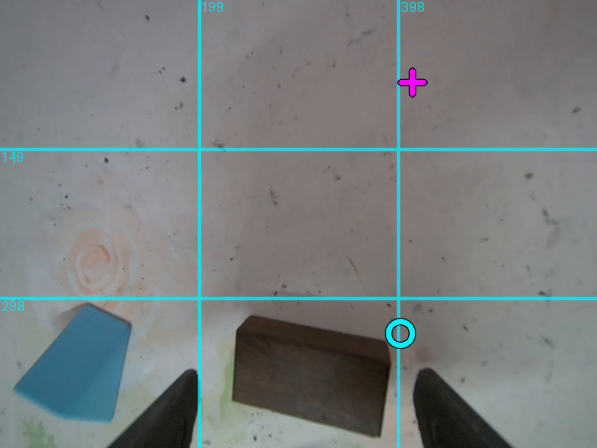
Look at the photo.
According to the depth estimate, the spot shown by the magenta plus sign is 10 centimeters from the camera.
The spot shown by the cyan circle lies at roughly 10 centimeters from the camera.
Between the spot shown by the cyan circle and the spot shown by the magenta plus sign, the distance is 9 centimeters.
